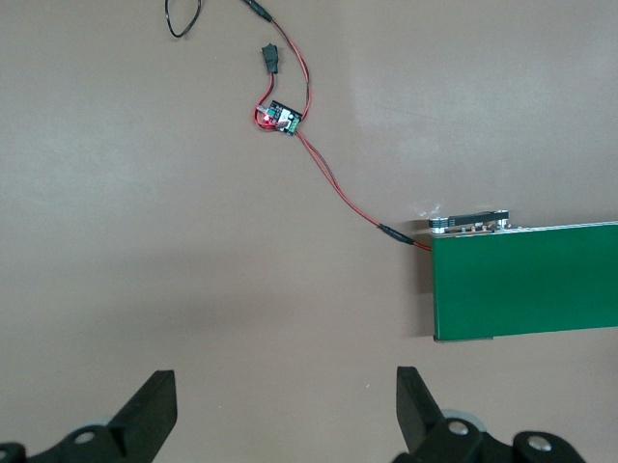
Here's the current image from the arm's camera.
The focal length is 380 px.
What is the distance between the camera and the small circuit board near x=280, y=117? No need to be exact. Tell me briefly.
That's 0.55 m.
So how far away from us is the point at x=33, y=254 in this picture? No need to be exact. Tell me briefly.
The camera is 0.59 m from the point at x=33, y=254.
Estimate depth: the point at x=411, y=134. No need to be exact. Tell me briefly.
Depth: 0.56 m.
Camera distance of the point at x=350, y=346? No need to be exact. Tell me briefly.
0.61 m from the camera.
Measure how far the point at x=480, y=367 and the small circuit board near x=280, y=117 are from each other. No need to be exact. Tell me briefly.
About 0.51 m apart.
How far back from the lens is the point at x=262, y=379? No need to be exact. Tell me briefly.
Roughly 0.62 m from the viewpoint.
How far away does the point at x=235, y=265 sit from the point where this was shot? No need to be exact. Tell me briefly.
I'd say 0.59 m.
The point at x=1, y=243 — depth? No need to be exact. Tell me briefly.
About 0.59 m.
